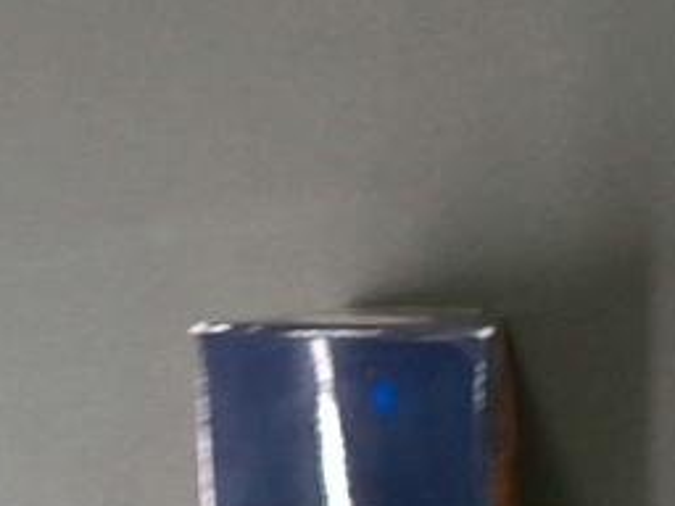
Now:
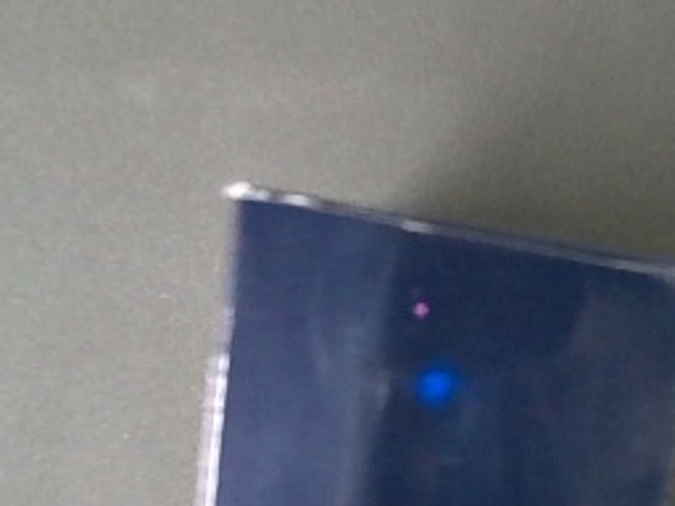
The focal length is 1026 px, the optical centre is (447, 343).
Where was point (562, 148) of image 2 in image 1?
[486, 226]
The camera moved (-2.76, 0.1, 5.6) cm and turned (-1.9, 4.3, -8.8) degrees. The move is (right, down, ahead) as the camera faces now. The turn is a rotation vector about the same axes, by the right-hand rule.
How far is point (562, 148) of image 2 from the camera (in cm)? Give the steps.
Same point in image 1: (486, 226)
Lens distortion: small
With the camera's turn undone = (486, 226) rotated by (1.9, -4.3, 8.8) degrees = (429, 193)
Parallax in x = 429 - 562 = -133 px
Pixels from centre = 429 - 447 = -18 px
Depth = (focal length × move right - pixels from centre × move ahead) / parallax = (1026 × (-2.76) - (-18) × 5.6) / (-133) = (-2831.76 - (-100.8)) / (-133) = -2730.96 / (-133) = 20.5 cm
